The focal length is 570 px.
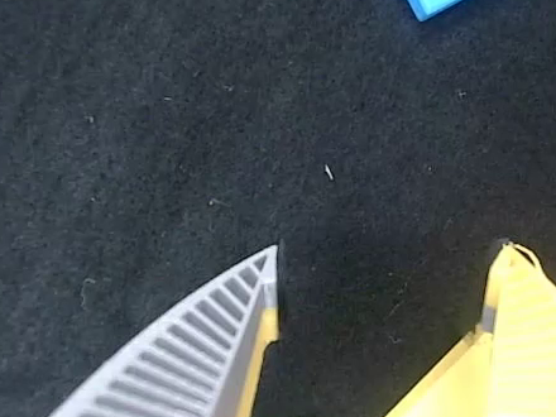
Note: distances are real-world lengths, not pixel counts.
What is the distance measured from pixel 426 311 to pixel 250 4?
94 millimetres

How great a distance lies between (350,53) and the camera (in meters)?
0.15

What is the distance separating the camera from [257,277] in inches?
4.70

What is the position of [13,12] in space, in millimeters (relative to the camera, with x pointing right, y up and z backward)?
(-66, 49, -147)

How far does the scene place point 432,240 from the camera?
0.15 m

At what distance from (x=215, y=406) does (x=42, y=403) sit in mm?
81

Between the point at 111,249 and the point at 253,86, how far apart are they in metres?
0.06

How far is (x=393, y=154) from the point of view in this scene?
153 mm

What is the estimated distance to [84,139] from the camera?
0.15 meters

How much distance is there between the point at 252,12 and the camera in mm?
150

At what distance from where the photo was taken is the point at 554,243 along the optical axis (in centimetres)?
15.6

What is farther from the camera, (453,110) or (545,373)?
(453,110)

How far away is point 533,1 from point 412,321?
0.09m

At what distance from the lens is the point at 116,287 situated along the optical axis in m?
0.15

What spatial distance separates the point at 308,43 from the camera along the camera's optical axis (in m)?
0.15

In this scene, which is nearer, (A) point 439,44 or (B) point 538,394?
(B) point 538,394

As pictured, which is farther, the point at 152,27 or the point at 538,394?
the point at 152,27

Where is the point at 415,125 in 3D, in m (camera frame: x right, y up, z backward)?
(0.037, 0.022, -0.153)

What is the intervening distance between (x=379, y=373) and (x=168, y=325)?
72 millimetres

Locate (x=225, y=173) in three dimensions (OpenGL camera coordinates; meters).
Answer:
(-0.014, 0.009, -0.151)
